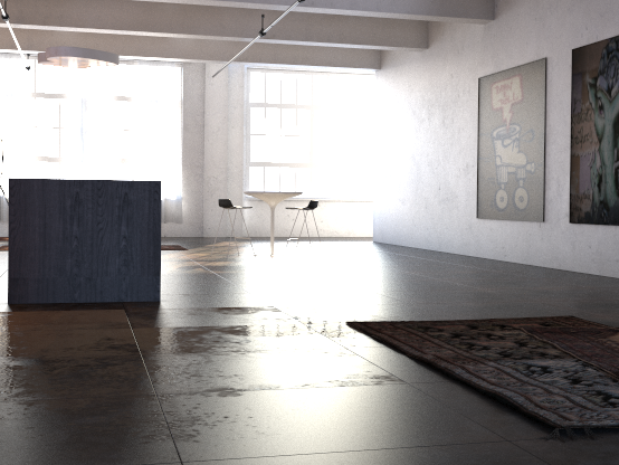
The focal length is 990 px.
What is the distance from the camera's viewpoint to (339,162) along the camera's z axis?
22745mm

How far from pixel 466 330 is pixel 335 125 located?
16.9 meters

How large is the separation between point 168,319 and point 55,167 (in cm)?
1518

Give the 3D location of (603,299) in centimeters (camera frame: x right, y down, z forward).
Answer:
(253, 57, 836)

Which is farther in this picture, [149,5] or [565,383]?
[149,5]

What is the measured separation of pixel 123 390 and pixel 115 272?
3.75m

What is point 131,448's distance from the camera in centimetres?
329

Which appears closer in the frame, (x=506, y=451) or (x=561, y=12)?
(x=506, y=451)

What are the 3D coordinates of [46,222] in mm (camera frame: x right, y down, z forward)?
(-2023, -76, 7829)

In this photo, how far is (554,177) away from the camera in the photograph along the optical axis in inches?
483

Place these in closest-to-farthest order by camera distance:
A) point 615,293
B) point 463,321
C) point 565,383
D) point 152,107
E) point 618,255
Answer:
point 565,383 → point 463,321 → point 615,293 → point 618,255 → point 152,107

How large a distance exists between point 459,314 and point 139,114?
50.4 ft

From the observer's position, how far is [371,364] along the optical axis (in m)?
4.94

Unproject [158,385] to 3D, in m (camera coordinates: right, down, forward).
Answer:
(-0.66, 0.67, 4.41)

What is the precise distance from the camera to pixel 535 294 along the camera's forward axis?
28.7 feet

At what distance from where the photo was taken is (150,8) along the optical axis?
627 inches

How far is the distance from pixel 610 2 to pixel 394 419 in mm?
8503

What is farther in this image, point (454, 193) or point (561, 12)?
point (454, 193)

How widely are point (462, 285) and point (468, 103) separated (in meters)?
6.08

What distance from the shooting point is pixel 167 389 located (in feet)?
14.1

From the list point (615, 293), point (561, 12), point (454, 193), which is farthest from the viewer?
point (454, 193)

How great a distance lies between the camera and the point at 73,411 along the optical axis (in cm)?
387

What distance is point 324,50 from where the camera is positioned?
1948 cm
